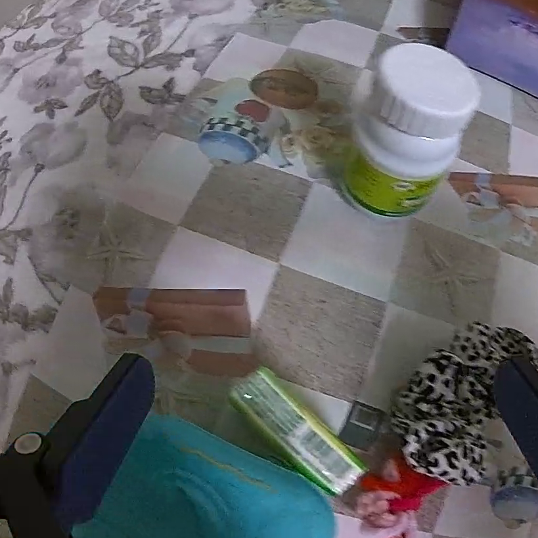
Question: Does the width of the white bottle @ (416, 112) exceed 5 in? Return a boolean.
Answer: False

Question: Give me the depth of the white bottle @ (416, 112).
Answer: 6.5 in.

